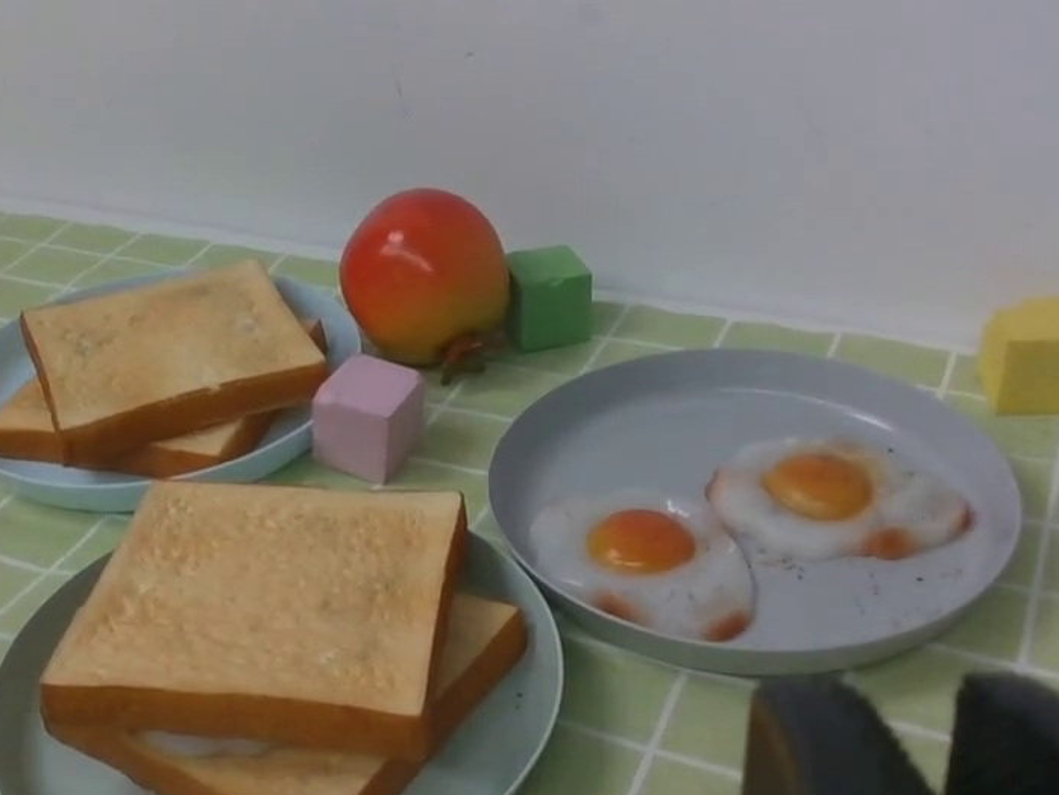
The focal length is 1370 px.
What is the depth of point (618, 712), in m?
0.45
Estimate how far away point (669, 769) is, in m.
0.43
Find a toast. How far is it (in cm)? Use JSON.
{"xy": [261, 616], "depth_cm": 43.6}
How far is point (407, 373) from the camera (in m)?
0.57
